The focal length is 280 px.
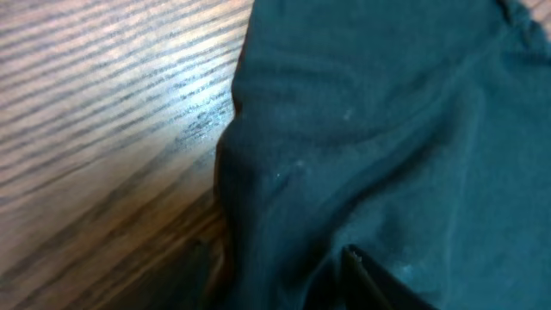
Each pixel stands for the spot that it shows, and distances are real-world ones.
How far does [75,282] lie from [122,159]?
0.045 metres

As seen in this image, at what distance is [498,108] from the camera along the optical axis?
0.525 feet

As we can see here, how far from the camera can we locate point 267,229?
0.108 metres

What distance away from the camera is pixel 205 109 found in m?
0.111

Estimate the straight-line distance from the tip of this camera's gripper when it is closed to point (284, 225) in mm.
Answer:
18

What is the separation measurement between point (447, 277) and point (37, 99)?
0.611 ft

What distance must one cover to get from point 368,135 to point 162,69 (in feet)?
0.302

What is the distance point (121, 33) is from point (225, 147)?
5.7 centimetres

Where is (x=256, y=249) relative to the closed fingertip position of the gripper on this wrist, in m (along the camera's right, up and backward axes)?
(-0.007, -0.002, -0.011)

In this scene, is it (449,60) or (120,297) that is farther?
(449,60)

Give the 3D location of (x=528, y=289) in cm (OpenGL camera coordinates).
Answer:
(13.9, -7.4, -15.3)

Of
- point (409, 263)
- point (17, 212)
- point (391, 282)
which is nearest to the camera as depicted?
point (391, 282)

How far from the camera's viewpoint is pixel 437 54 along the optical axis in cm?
14.7

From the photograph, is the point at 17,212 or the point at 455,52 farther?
the point at 455,52

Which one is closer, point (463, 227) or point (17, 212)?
point (17, 212)

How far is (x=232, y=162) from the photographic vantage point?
0.109 meters

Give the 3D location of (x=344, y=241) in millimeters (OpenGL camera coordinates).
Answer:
(29, -36, -118)

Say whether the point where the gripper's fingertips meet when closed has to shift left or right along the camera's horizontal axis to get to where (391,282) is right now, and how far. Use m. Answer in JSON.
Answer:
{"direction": "right", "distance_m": 0.028}

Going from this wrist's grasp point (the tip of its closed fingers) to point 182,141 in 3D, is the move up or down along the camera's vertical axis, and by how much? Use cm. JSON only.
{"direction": "up", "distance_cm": 3.9}

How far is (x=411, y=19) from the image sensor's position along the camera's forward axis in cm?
14.2

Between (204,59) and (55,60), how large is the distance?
51 millimetres

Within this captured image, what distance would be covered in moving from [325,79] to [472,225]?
0.359ft

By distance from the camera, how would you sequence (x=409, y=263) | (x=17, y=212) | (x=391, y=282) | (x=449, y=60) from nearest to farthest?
(x=391, y=282) → (x=17, y=212) → (x=409, y=263) → (x=449, y=60)

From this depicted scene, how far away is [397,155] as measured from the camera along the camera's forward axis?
0.134 m

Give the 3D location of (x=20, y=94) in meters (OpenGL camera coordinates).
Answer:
(-0.086, 0.021, -0.093)

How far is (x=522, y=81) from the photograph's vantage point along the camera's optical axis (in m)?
0.166

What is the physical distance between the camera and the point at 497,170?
0.155 metres
